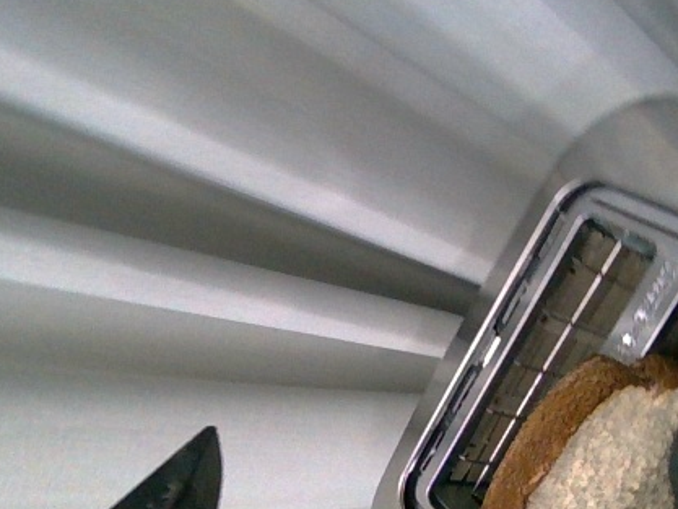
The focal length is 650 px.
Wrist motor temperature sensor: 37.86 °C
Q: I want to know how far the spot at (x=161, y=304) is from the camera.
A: 30 centimeters.
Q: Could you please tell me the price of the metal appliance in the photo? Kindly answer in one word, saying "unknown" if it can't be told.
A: Unknown
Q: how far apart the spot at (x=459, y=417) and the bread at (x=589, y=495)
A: 9 centimeters.
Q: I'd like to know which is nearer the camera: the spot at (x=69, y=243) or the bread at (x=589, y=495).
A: The bread at (x=589, y=495).
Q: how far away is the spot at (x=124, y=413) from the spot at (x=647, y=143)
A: 26 centimeters.
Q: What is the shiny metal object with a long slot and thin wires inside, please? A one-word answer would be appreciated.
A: Toaster
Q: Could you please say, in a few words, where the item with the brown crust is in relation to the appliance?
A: Over the toaster's slot
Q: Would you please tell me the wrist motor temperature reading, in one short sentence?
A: The wrist motor temperature is 37.86 °C.
